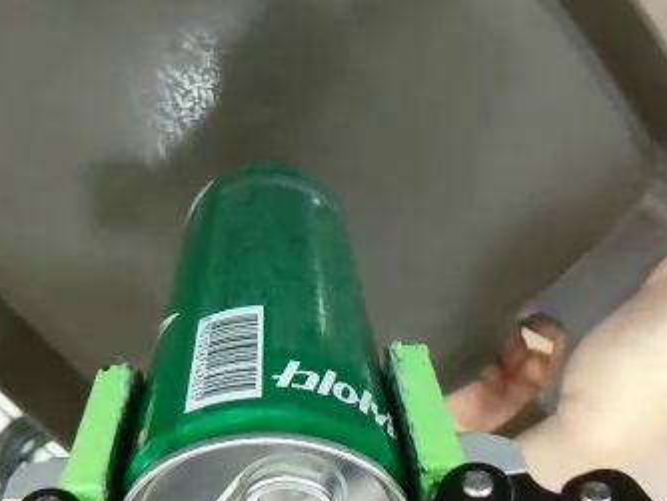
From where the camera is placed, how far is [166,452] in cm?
10.7

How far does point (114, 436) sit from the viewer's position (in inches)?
4.75

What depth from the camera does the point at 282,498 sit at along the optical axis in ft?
0.367

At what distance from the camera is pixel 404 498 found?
0.113m

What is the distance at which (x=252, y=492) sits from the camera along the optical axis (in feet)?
0.363

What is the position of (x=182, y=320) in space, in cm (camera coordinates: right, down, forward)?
(-3.0, 1.4, 14.5)

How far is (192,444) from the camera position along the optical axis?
107 mm

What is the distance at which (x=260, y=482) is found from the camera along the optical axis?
0.110 metres

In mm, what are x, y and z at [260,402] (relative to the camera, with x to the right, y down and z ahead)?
(-11, 24, 112)

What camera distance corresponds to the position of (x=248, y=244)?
16.7cm

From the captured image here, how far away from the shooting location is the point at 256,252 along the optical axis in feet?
0.536
